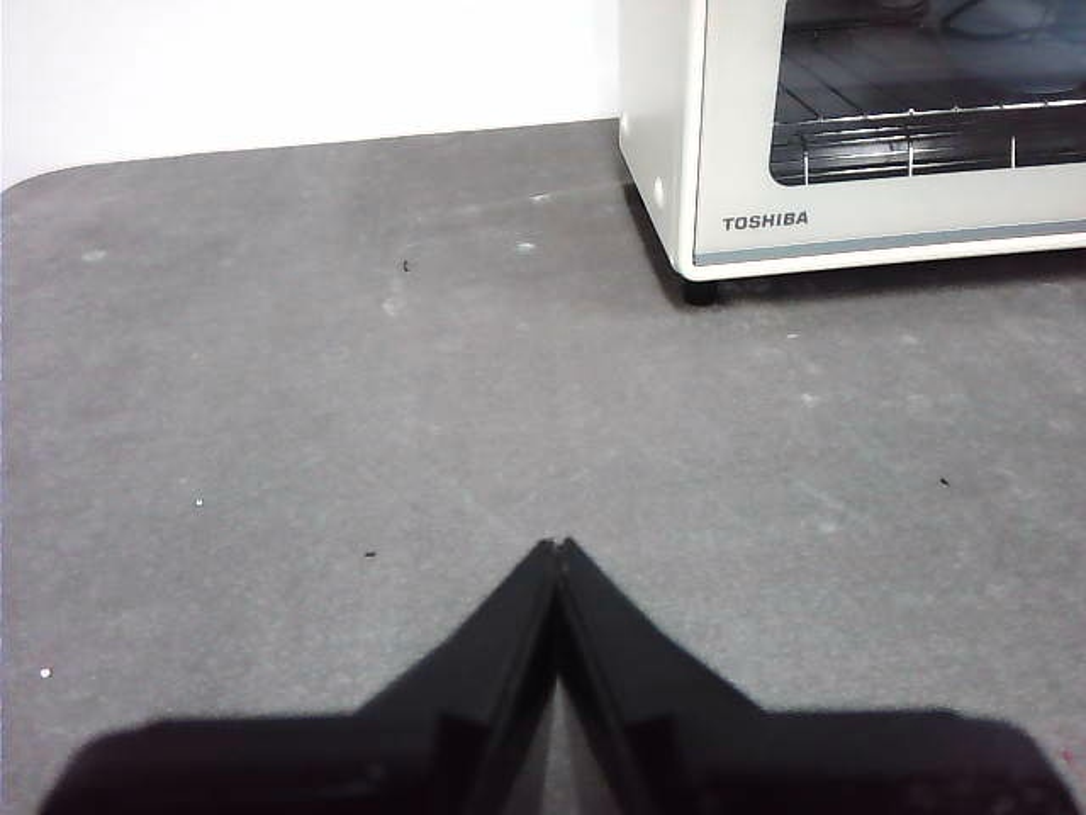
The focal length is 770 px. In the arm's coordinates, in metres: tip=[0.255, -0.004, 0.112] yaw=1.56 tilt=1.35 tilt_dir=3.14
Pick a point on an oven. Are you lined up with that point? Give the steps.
Oven: at (849, 128)
Going straight down, the gripper lands: below the image
Offset right in the image ≈ 0.135 m
Offset up in the image ≈ 0.269 m
Image right, in the arm's axes = (cos(yaw), sin(yaw)) = (cos(1.56), sin(1.56)) = (0.011, 1.000)
Image up, in the arm's axes = (-sin(yaw), cos(yaw)) = (-1.000, 0.011)
Move = offset right * image right + offset up * image up = 0.135 * (0.011, 1.000) + 0.269 * (-1.000, 0.011) = (-0.268, 0.138) m
Target = tip + move = (0.255, -0.004) + (-0.268, 0.138) = (-0.013, 0.134) m
Distance to move = sqrt((-0.268)^2 + 0.138^2) = 0.301 m
Lined up (within 0.02 m)? 0.301 >= 0.02, so no
